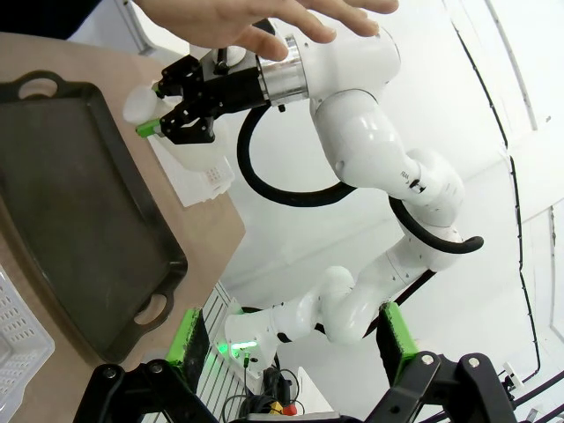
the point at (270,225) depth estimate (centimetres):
168.2
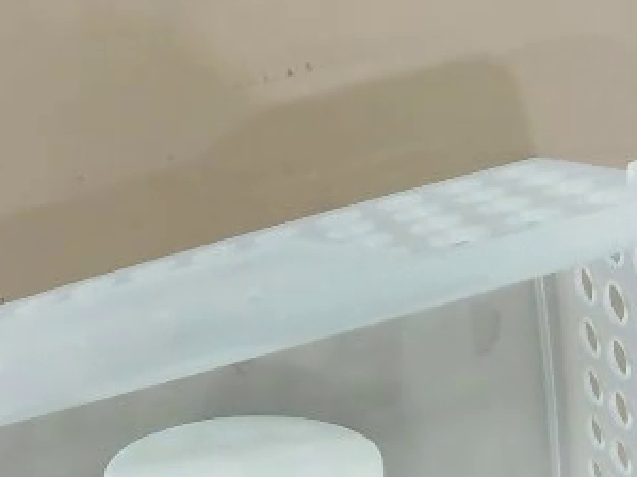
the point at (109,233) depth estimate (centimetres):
15.3
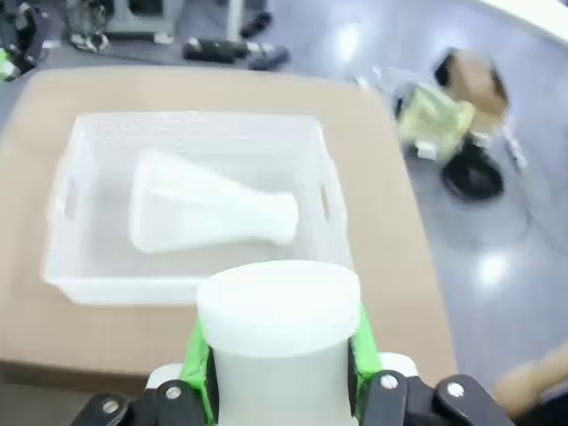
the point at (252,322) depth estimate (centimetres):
10.9
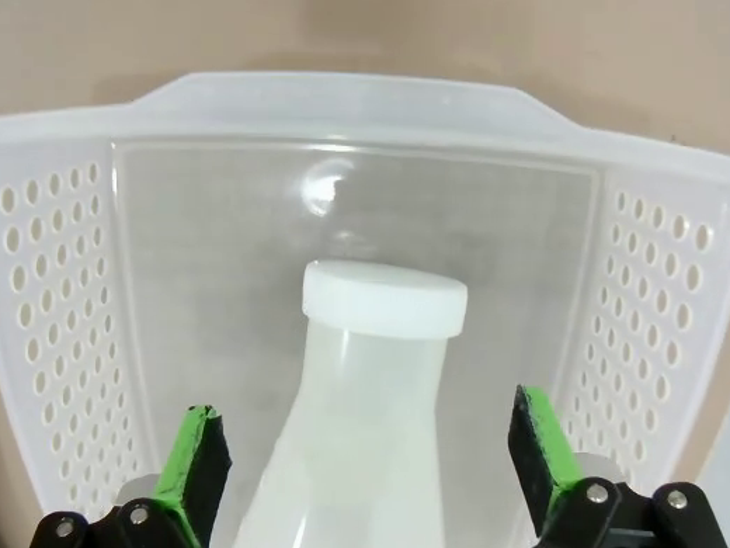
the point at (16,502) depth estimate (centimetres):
23.9
